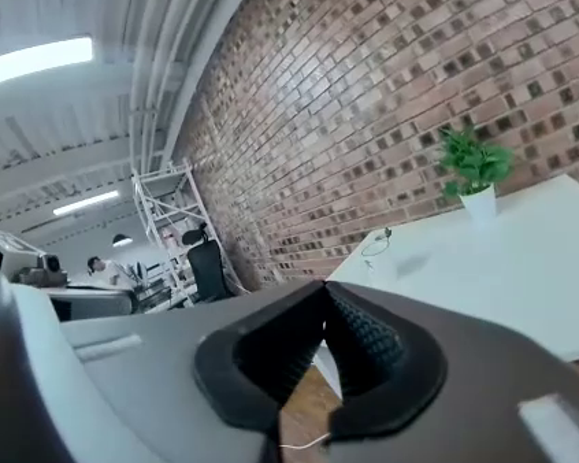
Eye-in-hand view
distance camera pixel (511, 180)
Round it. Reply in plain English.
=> Around 43 centimetres.
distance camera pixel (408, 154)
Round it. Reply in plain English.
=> Around 65 centimetres.
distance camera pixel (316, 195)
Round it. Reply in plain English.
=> Around 108 centimetres.
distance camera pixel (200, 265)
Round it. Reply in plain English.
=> Around 190 centimetres.
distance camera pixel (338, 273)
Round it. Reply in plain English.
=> Around 72 centimetres.
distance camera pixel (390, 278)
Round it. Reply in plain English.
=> Around 50 centimetres.
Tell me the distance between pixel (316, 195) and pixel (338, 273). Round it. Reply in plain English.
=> roughly 50 centimetres
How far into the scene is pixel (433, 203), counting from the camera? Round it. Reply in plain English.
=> About 67 centimetres.
